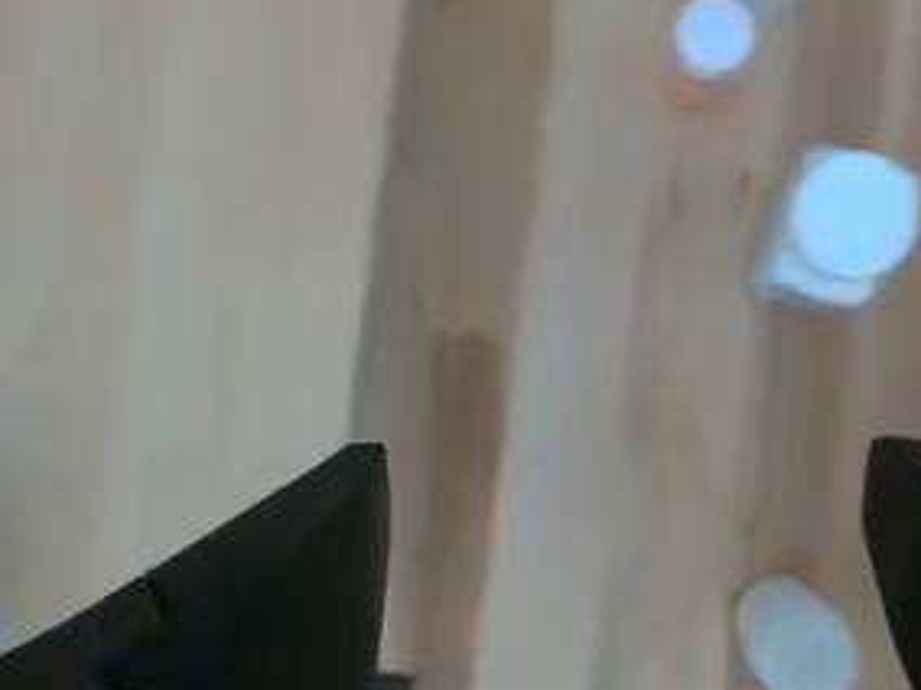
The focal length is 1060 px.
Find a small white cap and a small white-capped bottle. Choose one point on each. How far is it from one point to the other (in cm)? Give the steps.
Small white cap: at (711, 30), depth ≈ 35.1 cm
Small white-capped bottle: at (841, 235), depth ≈ 32.2 cm
Gap in the image plane ≈ 7.8 cm
Depth gap = 35.1 − 32.2 = 2.9 cm
Total distance = √(gap in the image plane² + depth gap²) = √(7.8² + 2.9²) = 8.3 cm
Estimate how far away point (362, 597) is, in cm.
9.2
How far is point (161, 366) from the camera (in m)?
0.266
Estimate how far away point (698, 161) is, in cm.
41.0
